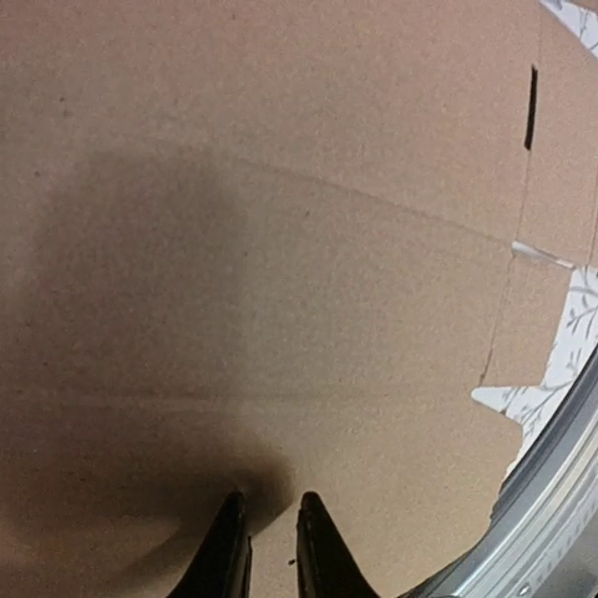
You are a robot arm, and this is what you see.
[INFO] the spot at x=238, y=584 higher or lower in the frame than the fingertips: lower
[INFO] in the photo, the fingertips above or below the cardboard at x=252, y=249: below
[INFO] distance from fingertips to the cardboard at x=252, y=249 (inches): 2.4
